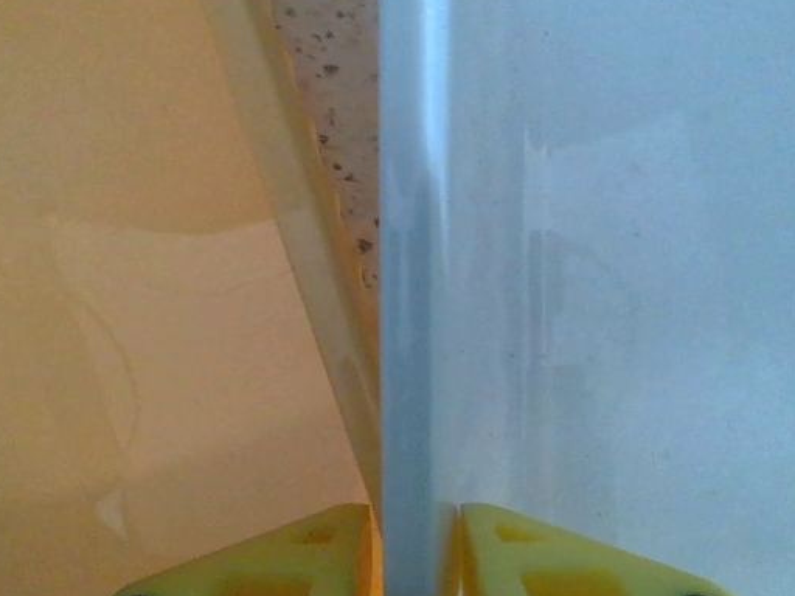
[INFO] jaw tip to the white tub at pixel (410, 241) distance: 4.7 cm.
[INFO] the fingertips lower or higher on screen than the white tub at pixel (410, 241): Lower.
